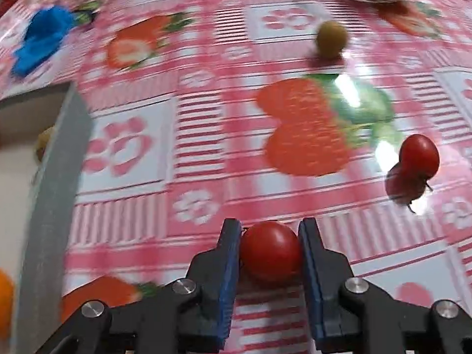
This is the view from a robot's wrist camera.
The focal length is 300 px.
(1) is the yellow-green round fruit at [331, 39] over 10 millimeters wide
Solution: yes
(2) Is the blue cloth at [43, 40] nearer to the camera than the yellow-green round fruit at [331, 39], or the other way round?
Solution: the yellow-green round fruit
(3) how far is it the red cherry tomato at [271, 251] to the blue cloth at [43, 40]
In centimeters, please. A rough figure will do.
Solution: 32 centimeters
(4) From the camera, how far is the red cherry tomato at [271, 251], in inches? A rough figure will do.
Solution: 4 inches
